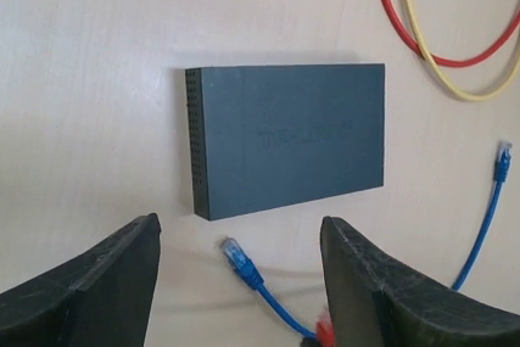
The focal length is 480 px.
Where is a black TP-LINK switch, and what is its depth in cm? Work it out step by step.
Pixel: (284, 135)
Edges: (284, 66), (287, 203)
Span in pixels = sqrt((287 - 284)**2 + (203 - 66)**2) = 137 px
Physical span ~ 9.6 cm
Depth = focal length * physical span / span in pixels = 480 * 9.6 / 137 = 33.6 cm
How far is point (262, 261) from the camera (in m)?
0.367
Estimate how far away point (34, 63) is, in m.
0.265
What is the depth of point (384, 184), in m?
0.424
